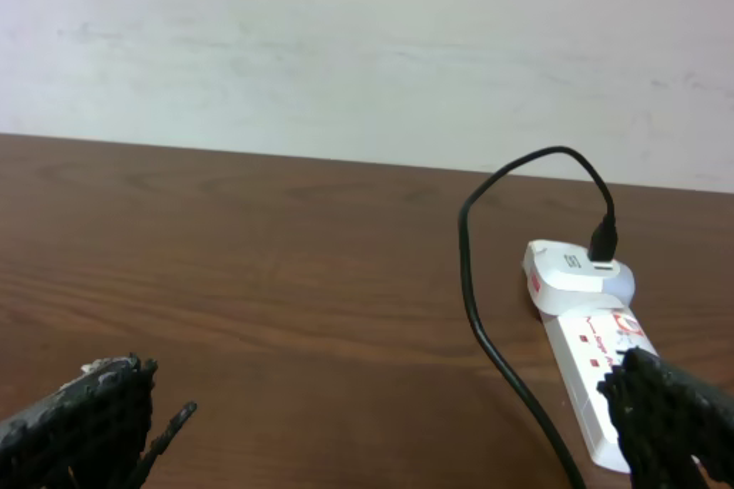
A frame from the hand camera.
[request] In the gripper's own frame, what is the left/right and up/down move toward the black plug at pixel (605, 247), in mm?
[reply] The sideways and vertical offset from the gripper's axis to the black plug at pixel (605, 247) is 168 mm to the right and 79 mm down.
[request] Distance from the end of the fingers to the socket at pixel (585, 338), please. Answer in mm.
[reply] The gap from the gripper tips to the socket at pixel (585, 338) is around 265 mm.
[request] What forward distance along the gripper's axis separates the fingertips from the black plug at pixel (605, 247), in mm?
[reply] The gripper's remaining advance to be level with the black plug at pixel (605, 247) is 229 mm.
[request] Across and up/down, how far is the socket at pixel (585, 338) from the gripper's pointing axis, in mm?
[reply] To line the gripper up with the socket at pixel (585, 338) in its own frame, it should move 144 mm to the right and 126 mm down.
